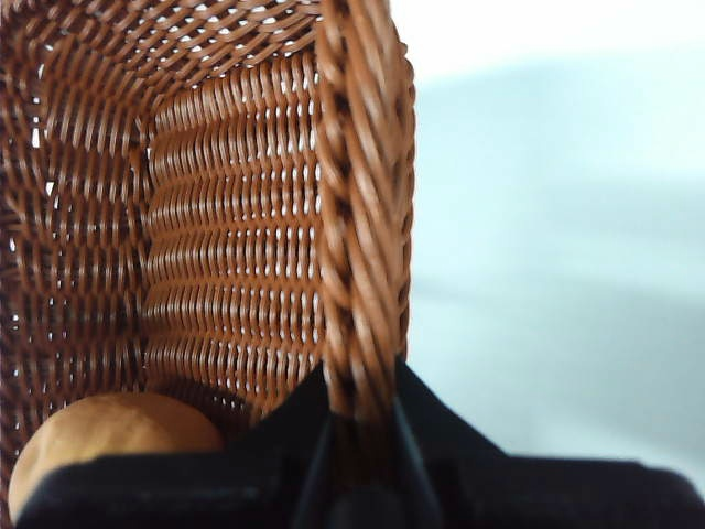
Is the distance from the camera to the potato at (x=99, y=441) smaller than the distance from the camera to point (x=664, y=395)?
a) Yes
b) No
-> a)
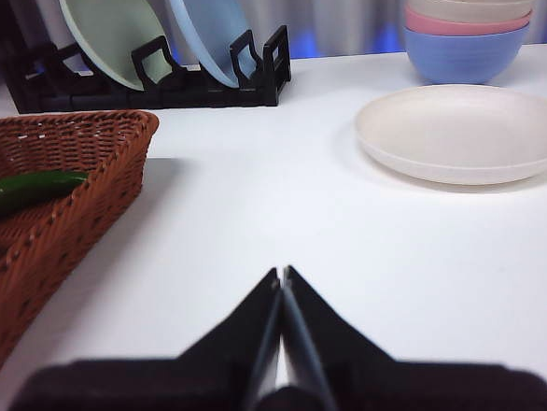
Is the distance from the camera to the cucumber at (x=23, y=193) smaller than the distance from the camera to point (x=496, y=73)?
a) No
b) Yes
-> b)
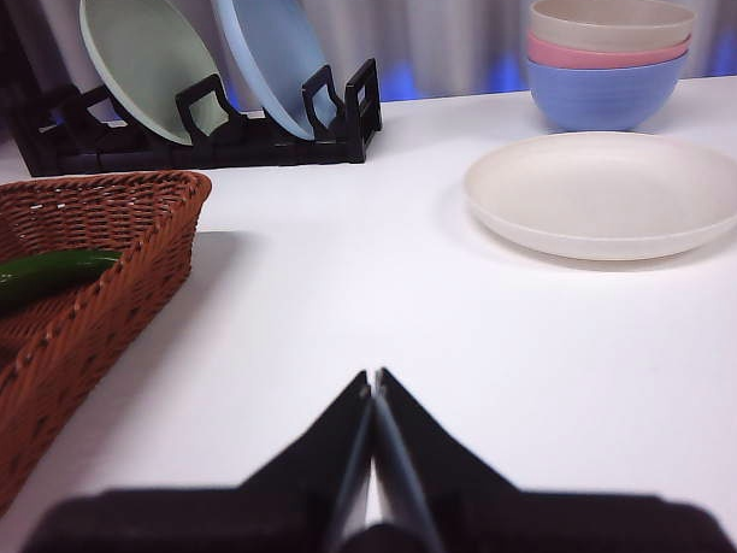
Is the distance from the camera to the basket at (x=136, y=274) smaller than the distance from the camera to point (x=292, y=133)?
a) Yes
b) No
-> a)
